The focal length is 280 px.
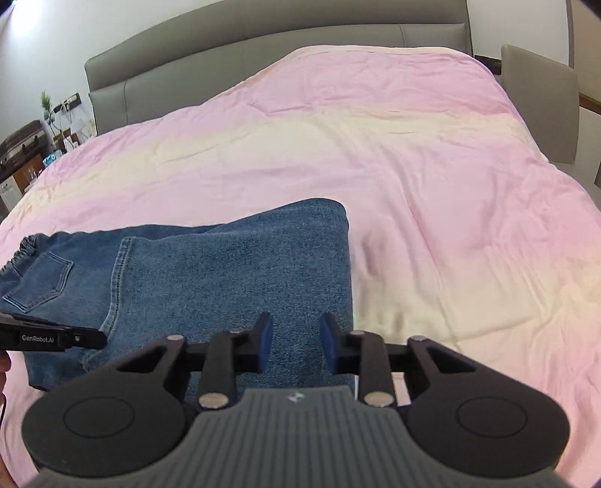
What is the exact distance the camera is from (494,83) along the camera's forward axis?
557mm

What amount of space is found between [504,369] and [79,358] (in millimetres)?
373

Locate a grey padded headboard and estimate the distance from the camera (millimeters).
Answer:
[262, 41], 884 millimeters

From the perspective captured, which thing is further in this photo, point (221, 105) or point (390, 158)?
point (221, 105)

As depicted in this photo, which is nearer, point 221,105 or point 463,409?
point 463,409

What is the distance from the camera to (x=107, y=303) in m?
0.239

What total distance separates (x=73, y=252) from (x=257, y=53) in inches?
38.65

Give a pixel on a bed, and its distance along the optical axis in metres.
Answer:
[413,169], 0.384 metres

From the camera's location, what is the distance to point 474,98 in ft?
1.768

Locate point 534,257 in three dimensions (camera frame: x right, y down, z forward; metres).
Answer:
(0.265, 0.006, 0.232)

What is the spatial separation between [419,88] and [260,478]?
796 mm

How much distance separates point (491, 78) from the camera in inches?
22.55

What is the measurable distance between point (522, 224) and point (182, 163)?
0.605 metres

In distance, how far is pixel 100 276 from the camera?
28.9 cm

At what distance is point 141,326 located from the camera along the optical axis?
8.22 inches

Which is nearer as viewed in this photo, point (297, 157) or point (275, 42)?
point (297, 157)

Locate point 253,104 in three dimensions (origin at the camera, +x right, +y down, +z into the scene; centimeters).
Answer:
(-12.9, -43.0, 73.2)

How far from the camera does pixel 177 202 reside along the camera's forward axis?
16.83 inches

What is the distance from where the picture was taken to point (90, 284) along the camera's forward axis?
29.0 centimetres
